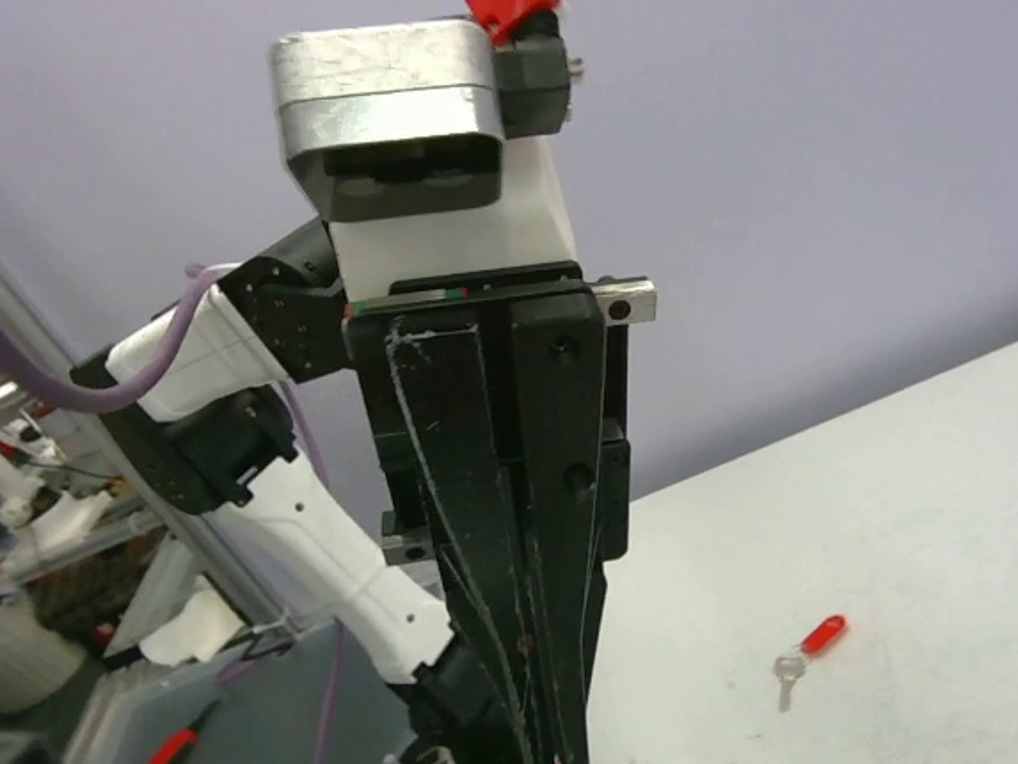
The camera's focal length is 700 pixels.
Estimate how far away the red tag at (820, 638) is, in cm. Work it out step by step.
True size ≈ 4.5 cm
Opposite edges: (804, 653), (844, 618)
Size in pixels = sqrt((844 - 804)^2 + (653 - 618)^2) = 53 px
Distance = focal length * true size / size in pixels = 700 * 4.5 / 53 = 59.4 cm
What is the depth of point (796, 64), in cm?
65.3
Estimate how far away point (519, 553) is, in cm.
16.0
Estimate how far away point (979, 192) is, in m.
0.755
